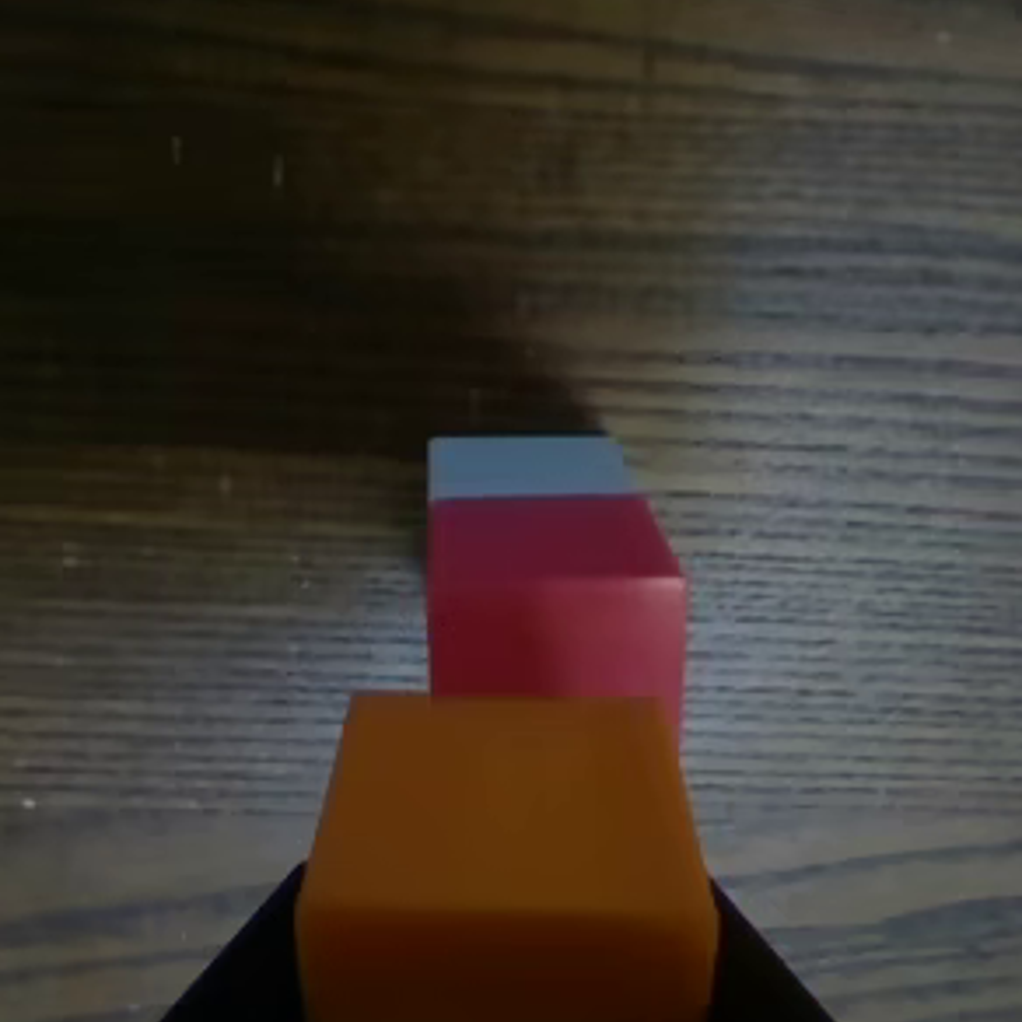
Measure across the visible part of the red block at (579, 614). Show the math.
True size ≈ 2.5 cm
Opposite edges: (432, 614), (684, 614)
Size in pixels = 684 − 432 = 252 px
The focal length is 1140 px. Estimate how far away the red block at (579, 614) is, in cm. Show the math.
Distance = focal length × true size / size in pixels = 1140 × 2.5 / 252 = 11.3 cm
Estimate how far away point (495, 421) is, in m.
0.158
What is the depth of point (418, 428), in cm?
15.8
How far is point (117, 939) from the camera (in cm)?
18.3
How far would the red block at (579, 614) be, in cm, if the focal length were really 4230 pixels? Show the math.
Distance = focal length × true size / size in pixels = 4230 × 2.5 / 252 = 42.0 cm
